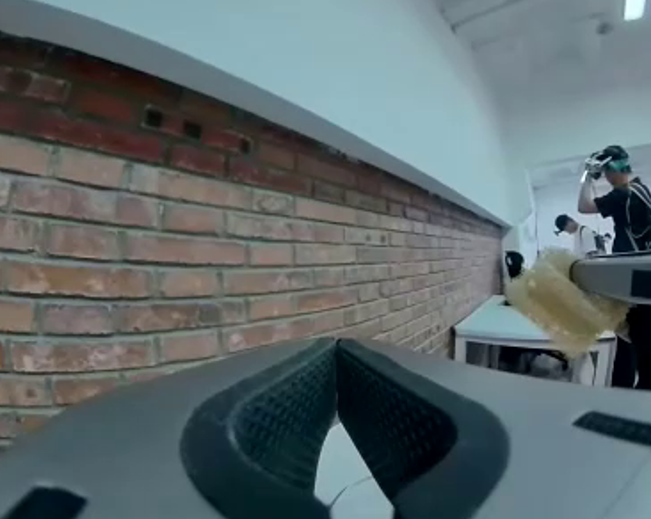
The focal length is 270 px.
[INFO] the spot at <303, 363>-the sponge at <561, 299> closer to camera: the spot at <303, 363>
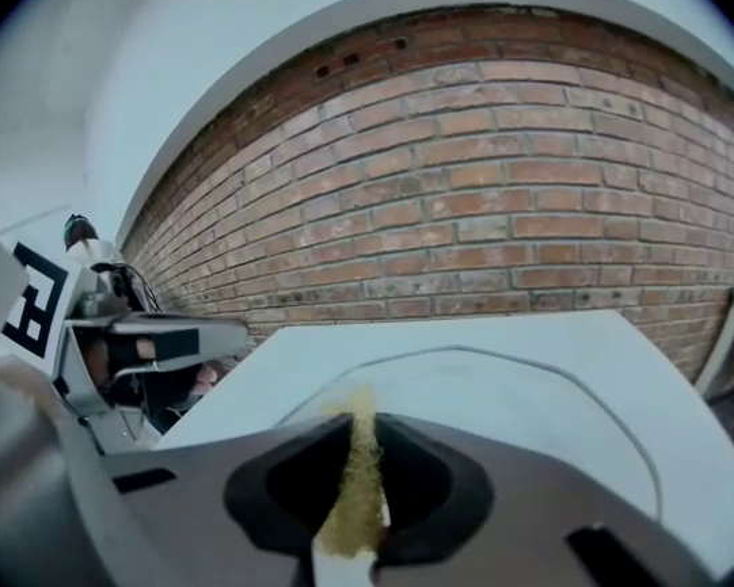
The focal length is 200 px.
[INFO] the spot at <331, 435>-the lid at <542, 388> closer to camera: the spot at <331, 435>
